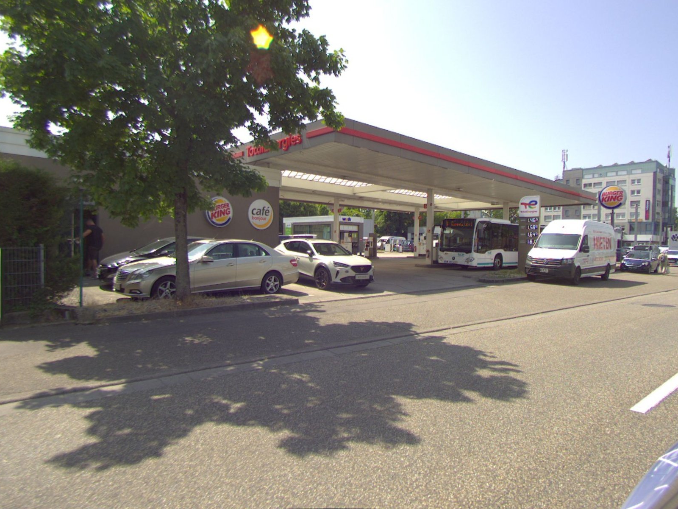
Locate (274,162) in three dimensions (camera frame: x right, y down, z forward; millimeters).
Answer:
(-3027, -4186, 19736)

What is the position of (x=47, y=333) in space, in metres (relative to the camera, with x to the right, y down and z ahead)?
(-4.40, 1.14, 6.32)

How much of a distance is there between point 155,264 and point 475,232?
724 inches

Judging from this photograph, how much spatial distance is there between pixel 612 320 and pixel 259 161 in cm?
1535

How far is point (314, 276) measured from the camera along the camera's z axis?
532 inches

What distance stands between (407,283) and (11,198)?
37.5ft

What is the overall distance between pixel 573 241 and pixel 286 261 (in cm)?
1312

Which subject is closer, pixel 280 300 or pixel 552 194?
pixel 280 300

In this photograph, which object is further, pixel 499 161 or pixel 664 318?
pixel 499 161

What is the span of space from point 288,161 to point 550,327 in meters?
13.6

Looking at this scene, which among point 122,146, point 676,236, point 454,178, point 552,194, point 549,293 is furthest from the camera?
point 676,236

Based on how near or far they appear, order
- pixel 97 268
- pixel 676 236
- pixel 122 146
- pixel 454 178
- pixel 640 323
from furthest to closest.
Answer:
pixel 676 236 > pixel 454 178 > pixel 97 268 > pixel 640 323 > pixel 122 146

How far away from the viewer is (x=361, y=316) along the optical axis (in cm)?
875

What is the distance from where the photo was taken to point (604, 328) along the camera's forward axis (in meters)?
8.25

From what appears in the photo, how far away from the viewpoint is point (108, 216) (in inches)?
324

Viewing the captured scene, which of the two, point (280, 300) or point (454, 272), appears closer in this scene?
point (280, 300)

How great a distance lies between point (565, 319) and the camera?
366 inches

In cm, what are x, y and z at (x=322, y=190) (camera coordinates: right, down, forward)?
(-117, -450, 3059)

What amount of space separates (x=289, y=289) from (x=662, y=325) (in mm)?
8919

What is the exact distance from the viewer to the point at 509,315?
966 cm

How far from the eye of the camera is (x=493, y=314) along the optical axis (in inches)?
381

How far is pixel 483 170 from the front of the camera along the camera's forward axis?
21654 mm

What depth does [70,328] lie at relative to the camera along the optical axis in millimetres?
6644
